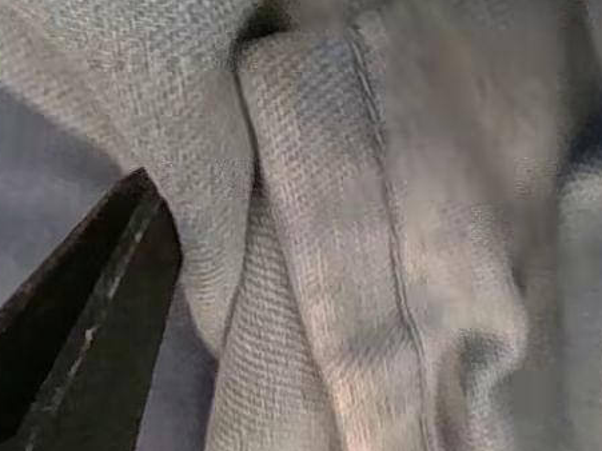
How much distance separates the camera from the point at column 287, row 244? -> 12.4 cm.
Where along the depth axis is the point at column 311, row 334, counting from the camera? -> 12.7 cm.
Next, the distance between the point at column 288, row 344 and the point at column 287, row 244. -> 1.6 cm.
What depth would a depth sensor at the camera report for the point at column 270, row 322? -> 13.0 cm.
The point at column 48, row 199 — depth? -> 14.6 cm.
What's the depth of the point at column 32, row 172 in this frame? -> 14.5 cm.
